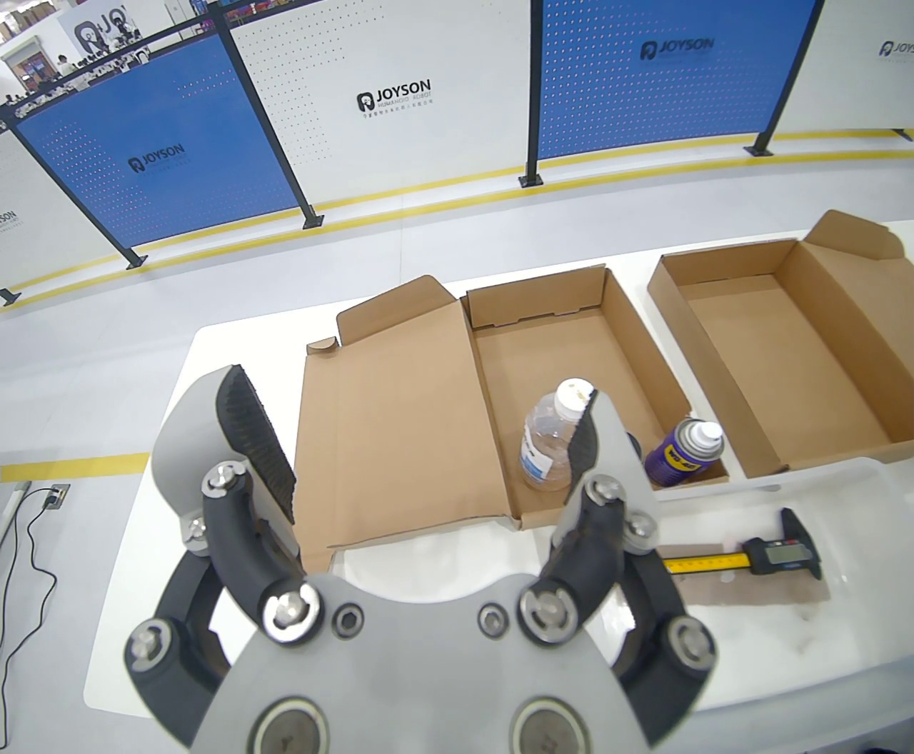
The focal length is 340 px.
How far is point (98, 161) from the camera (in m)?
1.917
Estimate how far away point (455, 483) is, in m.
0.370
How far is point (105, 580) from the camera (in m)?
1.187
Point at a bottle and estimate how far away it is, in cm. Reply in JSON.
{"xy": [550, 425], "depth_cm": 29.5}
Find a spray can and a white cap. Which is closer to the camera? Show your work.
Spray can: at (693, 446), depth ≈ 30.6 cm
White cap: at (573, 396), depth ≈ 26.6 cm
Comparison: 26.6 < 30.6
Closer: white cap
